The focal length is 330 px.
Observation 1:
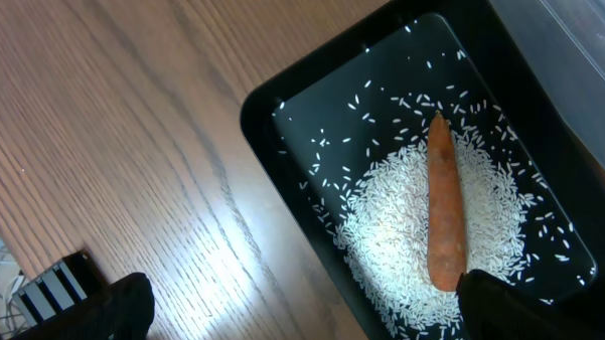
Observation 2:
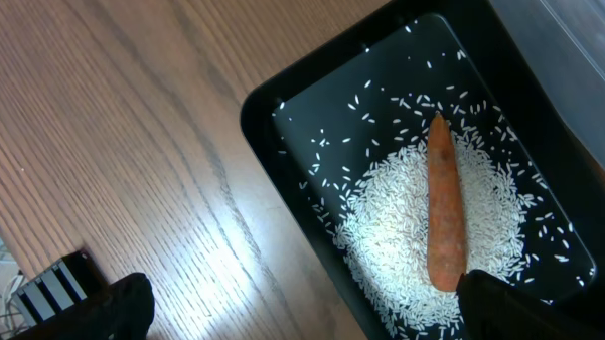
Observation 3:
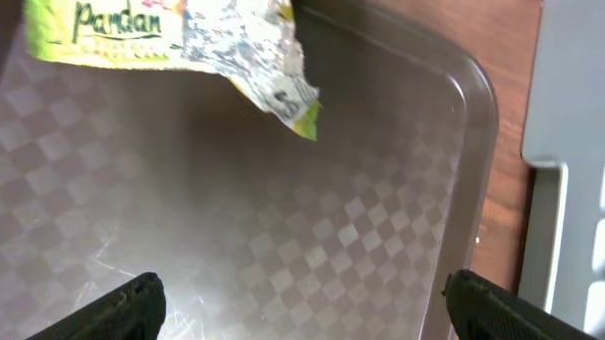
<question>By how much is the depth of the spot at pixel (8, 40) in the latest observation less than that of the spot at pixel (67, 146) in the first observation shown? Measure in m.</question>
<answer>0.131 metres</answer>
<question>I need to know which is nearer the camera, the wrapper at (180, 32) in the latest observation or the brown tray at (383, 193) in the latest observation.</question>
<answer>the wrapper</answer>
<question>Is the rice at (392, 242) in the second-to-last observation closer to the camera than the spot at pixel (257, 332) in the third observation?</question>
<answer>no</answer>
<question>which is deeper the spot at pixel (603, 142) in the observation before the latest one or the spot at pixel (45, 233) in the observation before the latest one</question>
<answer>the spot at pixel (45, 233) in the observation before the latest one</answer>
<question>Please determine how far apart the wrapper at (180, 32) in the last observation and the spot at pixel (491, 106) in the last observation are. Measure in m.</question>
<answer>0.209 metres</answer>
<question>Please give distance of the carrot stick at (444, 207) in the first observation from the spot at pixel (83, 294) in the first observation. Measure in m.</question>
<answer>0.299 metres</answer>
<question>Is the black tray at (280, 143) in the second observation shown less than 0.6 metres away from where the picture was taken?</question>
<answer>yes</answer>
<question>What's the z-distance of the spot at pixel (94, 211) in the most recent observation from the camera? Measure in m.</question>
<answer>0.166 metres</answer>
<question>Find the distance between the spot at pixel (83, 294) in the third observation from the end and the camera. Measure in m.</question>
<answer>0.271 metres</answer>
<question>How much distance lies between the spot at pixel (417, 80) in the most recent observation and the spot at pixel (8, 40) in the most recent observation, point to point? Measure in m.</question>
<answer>0.232 metres</answer>
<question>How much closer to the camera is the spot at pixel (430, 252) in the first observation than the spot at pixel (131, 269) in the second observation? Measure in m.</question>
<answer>0.047 metres</answer>
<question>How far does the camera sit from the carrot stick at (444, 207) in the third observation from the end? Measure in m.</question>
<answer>0.234 metres</answer>
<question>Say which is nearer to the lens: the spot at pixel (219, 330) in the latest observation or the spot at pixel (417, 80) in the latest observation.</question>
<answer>the spot at pixel (219, 330) in the latest observation</answer>
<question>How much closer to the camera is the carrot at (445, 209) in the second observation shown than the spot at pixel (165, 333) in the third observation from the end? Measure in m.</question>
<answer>0.052 metres</answer>
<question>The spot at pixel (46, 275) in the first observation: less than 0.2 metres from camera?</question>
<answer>no</answer>
